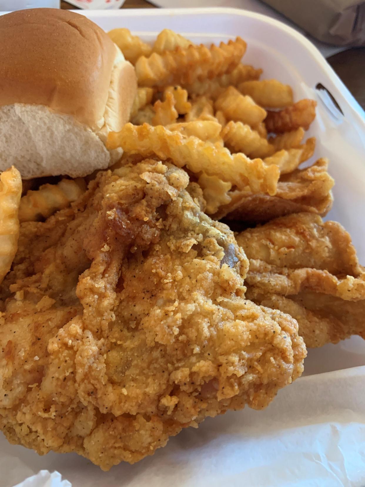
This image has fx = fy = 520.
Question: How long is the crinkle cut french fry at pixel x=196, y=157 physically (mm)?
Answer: 72 millimetres

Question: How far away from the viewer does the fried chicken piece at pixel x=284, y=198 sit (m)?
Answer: 0.242 metres

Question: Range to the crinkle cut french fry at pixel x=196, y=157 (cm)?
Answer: 21.7 centimetres

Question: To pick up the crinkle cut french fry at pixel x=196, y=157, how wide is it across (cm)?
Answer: 1.3 centimetres

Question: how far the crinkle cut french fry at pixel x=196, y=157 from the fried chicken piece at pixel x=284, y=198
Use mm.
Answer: 51 millimetres

